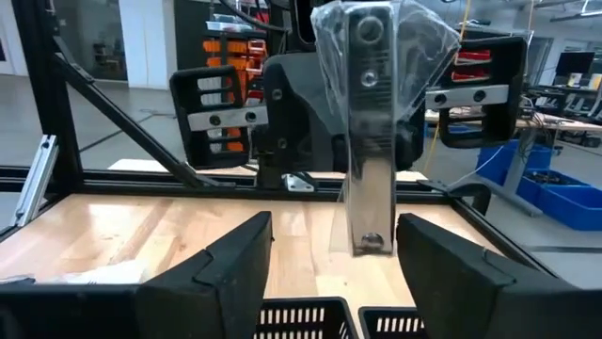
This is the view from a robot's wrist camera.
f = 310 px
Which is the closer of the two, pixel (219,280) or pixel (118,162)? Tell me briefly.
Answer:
Pixel (219,280), by the look of it.
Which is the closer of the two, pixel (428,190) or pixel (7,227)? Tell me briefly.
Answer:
Pixel (7,227), by the look of it.
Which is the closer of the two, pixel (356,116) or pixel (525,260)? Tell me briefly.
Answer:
Pixel (356,116), by the look of it.
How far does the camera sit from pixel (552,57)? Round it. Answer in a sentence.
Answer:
The camera is 4.61 m from pixel (552,57).
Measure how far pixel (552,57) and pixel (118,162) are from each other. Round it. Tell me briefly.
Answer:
Close to 6.01 m.
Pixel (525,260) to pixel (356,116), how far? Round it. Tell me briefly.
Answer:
About 0.49 m, straight-line.
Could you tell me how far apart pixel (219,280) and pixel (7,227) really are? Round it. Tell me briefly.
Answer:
Around 0.56 m, point to point.
